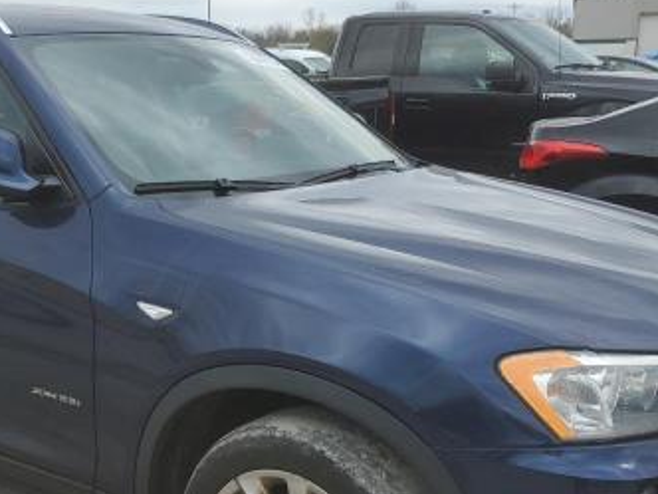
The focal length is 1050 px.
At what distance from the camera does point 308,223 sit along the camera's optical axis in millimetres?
2691

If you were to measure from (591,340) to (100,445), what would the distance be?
50.3 inches

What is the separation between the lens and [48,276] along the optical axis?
108 inches

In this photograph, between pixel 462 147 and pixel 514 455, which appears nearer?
pixel 514 455

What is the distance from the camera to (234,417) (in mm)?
2720

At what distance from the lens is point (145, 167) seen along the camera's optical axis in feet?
9.46

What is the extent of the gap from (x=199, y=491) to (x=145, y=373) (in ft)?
1.04

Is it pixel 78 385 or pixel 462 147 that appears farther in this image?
pixel 462 147

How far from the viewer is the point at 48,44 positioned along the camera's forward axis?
10.3 ft

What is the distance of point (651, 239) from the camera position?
3.07m

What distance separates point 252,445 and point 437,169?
1.68 meters

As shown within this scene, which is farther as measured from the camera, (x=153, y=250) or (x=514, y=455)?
(x=153, y=250)

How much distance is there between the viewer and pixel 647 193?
5.85 metres

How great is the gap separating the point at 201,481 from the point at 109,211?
0.73 m

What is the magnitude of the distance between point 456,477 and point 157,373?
79cm

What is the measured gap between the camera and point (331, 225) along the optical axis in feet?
8.86

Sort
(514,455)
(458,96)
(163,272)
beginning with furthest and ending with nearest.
(458,96) > (163,272) > (514,455)

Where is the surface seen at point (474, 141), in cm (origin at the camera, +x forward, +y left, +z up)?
(881, -117, 85)

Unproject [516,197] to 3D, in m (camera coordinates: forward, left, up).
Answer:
(3.44, -0.59, 0.15)

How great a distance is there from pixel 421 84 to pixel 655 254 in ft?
20.7

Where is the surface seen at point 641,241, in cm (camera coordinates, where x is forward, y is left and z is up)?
(302, -85, 1)

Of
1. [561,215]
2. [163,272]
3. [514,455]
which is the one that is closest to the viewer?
[514,455]

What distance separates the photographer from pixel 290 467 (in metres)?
2.38
